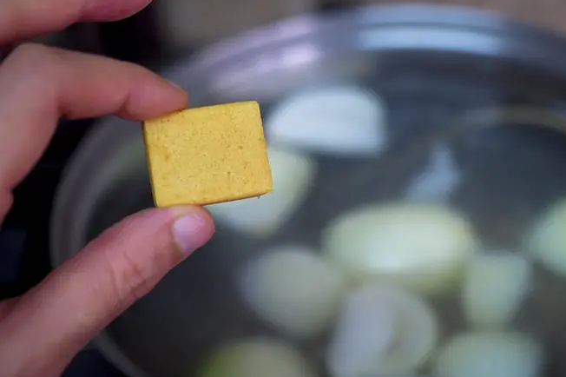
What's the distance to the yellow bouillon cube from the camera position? 33.6 centimeters.
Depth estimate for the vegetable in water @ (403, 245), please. 43.4 centimeters.
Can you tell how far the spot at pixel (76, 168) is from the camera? 42.0 centimeters.
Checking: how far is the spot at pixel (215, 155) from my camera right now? 33.6 centimeters.
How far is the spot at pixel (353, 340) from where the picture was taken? 40.3 centimeters.
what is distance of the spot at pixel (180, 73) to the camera 46.1 centimeters.
